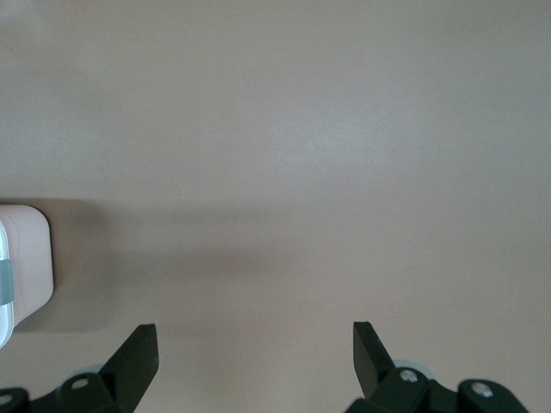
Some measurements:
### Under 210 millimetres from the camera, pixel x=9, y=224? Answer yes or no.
no

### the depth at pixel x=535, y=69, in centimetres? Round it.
57 centimetres

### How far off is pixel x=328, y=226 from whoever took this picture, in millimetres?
611 millimetres

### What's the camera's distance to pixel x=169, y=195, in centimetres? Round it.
61 centimetres

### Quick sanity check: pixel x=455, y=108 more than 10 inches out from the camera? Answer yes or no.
yes

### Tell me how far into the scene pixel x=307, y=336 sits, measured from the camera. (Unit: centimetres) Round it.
64 centimetres

